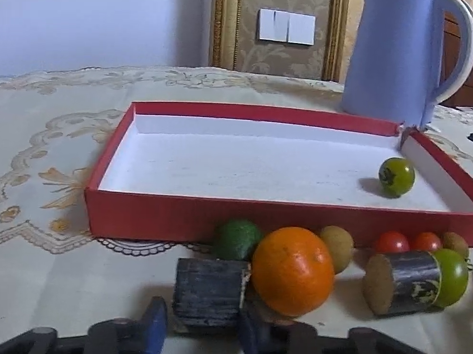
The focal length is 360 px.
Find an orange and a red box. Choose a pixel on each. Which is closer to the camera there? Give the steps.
Orange: pixel (292, 268), depth: about 15.9 cm
Red box: pixel (178, 169), depth: about 29.7 cm
Comparison: 15.9 < 29.7
Answer: orange
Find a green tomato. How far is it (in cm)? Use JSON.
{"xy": [396, 171], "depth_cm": 27.2}
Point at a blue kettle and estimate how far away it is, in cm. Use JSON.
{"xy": [394, 71], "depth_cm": 41.8}
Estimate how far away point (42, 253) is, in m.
0.20
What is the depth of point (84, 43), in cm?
85.9
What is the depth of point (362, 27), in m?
0.44
